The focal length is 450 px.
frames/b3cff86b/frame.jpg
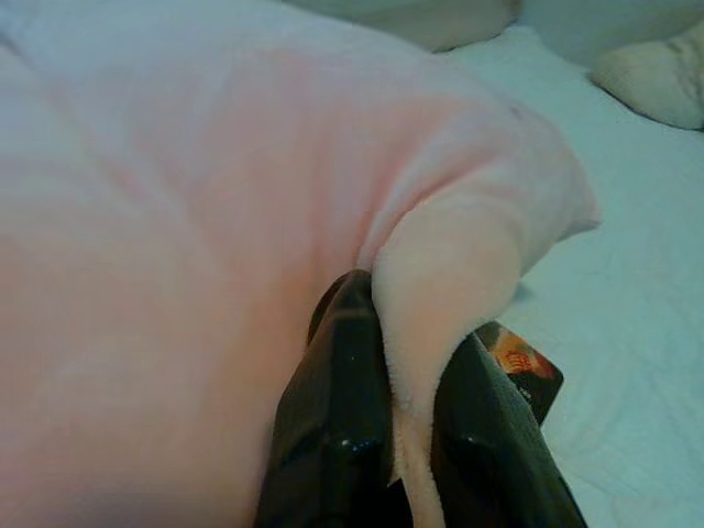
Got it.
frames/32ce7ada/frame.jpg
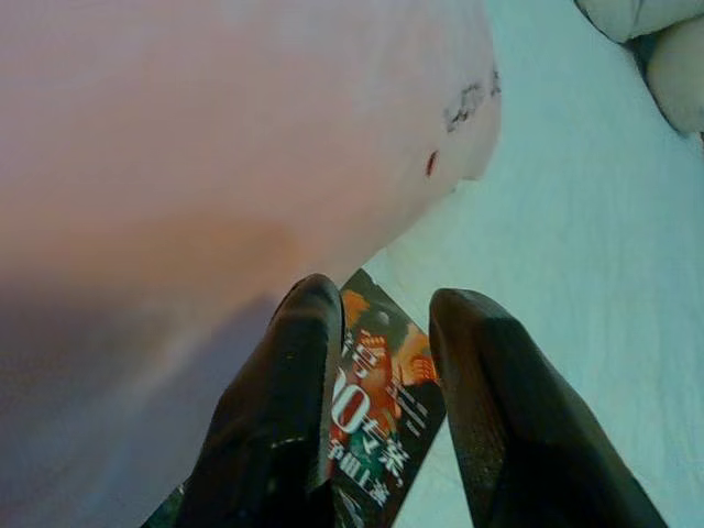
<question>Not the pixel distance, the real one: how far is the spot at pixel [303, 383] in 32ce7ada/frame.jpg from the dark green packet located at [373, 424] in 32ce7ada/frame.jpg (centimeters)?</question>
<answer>18.6 centimeters</answer>
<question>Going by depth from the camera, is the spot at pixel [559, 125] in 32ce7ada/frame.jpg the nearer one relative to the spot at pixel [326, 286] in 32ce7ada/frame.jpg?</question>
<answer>no</answer>
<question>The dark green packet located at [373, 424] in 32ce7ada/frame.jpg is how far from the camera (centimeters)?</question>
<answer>23.5 centimeters</answer>
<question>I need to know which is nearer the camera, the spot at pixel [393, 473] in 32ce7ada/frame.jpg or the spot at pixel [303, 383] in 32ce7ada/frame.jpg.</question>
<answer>the spot at pixel [303, 383] in 32ce7ada/frame.jpg</answer>
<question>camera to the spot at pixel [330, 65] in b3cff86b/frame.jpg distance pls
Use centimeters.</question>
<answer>13.7 centimeters</answer>
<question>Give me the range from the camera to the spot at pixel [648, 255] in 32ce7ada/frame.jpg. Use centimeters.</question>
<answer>56.8 centimeters</answer>
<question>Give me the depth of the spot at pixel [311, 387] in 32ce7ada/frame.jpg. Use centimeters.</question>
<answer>6.3 centimeters</answer>
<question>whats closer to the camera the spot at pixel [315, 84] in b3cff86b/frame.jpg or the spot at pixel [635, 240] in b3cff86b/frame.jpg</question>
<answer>the spot at pixel [315, 84] in b3cff86b/frame.jpg</answer>
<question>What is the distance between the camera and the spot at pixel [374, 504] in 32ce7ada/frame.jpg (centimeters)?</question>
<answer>22.0 centimeters</answer>
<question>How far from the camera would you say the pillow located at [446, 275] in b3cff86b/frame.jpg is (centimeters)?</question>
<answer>7.0 centimeters</answer>
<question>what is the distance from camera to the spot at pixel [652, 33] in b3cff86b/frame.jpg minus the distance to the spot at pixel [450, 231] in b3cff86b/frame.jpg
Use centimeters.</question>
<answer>88.9 centimeters</answer>
